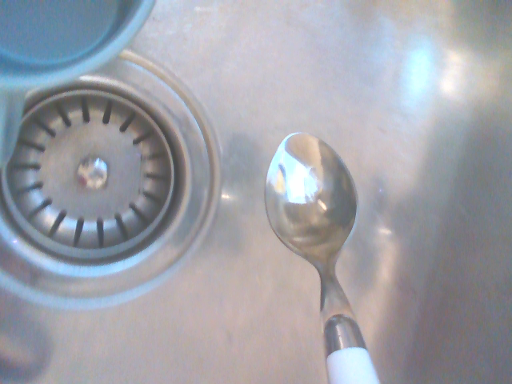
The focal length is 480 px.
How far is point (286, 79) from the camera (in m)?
0.244
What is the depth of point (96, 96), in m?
0.234
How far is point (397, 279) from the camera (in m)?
0.267
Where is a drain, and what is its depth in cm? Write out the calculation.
Position in the image: (88, 186)
Opposite edges: (64, 256), (118, 96)
Size in pixels = √((118 − 64)² + (256 − 96)²) = 169 px
True size ≈ 8.2 cm
Distance from the camera = focal length × true size ÷ size in pixels = 480 × 8.2 ÷ 169 = 23.3 cm
